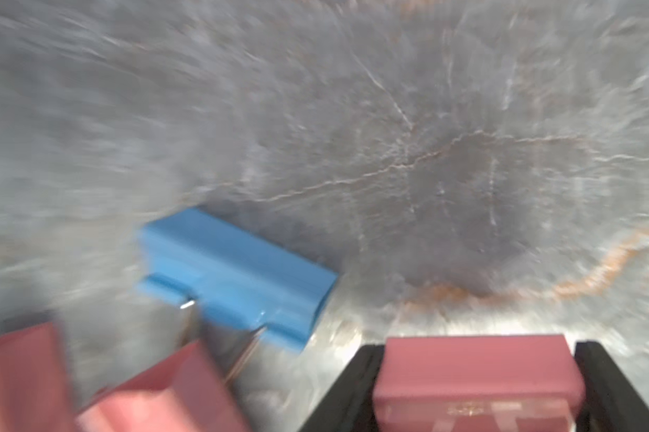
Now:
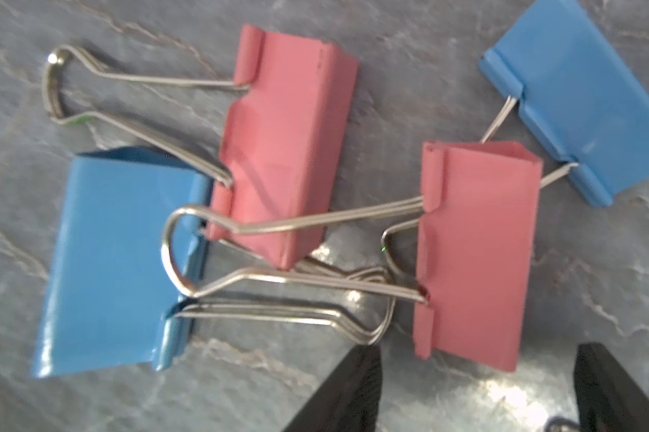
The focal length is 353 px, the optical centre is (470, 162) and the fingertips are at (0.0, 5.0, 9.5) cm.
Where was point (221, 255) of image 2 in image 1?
out of view
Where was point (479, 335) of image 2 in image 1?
out of view
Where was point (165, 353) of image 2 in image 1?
out of view
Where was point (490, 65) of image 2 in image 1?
[146, 290]
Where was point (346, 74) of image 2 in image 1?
[35, 346]
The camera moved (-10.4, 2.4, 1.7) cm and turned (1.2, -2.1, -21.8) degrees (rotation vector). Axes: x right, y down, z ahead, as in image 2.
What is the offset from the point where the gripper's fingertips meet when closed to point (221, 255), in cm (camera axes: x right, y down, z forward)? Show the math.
Same point in image 1: out of view, so can't triangulate
Depth ≈ 10.1 cm
Right of the camera ≈ -7.2 cm
Down from the camera ≈ 2.5 cm
Offset = (right, down, depth) - fingertips = (-7.2, 2.5, 10.1) - (0.0, 5.0, 9.5) = (-7.2, -2.5, 0.6) cm
Between the fingers? no
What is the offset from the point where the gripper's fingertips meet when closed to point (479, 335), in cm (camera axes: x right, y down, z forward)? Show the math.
Same point in image 1: out of view, so can't triangulate
Depth ≈ 8.6 cm
Right of the camera ≈ 0.2 cm
Down from the camera ≈ 3.9 cm
Offset = (right, down, depth) - fingertips = (0.2, 3.9, 8.6) - (0.0, 5.0, 9.5) = (0.2, -1.1, -0.9) cm
Between the fingers? maybe
